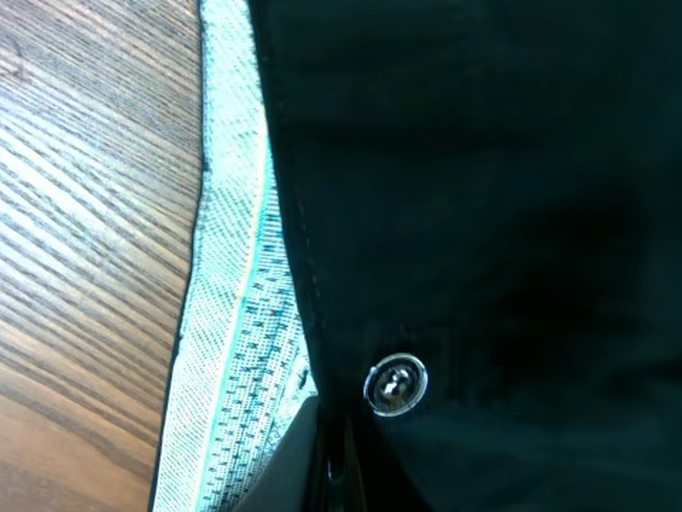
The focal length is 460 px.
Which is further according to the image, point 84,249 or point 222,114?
point 84,249

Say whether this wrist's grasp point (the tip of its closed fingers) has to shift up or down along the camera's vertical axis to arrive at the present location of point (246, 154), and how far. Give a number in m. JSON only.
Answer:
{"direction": "up", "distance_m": 0.063}

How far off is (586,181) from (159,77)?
129mm

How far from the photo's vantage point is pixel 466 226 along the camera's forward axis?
139 millimetres

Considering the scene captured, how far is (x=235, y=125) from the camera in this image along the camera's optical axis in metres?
0.131

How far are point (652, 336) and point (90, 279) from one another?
202 mm

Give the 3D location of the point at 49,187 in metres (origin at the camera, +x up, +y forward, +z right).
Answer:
(0.022, 0.149, -0.095)

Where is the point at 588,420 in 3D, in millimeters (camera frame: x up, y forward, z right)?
(-64, 178, 96)

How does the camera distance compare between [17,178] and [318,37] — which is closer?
[318,37]

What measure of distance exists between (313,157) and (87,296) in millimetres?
102

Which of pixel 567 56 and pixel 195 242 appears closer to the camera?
pixel 567 56

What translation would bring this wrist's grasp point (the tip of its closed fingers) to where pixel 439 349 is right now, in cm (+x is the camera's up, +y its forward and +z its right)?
(0.3, 5.9, 3.4)

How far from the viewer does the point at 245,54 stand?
12.5 centimetres

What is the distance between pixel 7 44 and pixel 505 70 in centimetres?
13.9

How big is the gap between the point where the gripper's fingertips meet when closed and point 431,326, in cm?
6.5

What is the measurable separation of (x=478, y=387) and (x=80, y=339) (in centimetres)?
15.0

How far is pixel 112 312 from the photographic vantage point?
0.559ft

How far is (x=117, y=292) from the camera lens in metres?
0.167

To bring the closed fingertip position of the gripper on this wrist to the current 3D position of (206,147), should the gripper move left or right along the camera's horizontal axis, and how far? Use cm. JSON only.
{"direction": "left", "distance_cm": 4.1}

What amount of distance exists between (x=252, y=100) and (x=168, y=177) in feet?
0.135

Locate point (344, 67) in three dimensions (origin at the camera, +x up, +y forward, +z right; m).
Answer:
(0.050, 0.123, 0.001)

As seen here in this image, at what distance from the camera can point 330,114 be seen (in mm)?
127

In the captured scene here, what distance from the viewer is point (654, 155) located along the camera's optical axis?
133 mm

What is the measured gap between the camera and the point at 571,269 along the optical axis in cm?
14.9

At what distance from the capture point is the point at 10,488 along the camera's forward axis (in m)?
0.214
